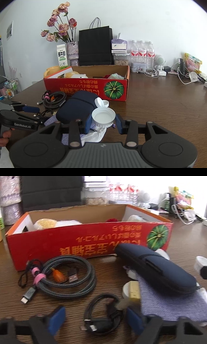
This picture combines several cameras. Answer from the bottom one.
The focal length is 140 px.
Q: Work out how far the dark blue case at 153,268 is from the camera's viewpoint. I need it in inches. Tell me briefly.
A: Estimated at 6.6 inches.
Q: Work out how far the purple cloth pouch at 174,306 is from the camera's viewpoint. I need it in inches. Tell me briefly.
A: Estimated at 5.7 inches.
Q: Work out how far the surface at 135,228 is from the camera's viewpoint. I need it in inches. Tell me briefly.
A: Estimated at 10.3 inches.
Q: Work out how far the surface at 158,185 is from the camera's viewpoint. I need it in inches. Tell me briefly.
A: Estimated at 30.4 inches.
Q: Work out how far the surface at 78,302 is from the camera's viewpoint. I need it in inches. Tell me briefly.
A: Estimated at 7.0 inches.
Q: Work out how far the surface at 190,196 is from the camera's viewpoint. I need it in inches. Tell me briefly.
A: Estimated at 32.9 inches.
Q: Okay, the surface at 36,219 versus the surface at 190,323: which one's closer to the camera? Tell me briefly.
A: The surface at 190,323, I think.
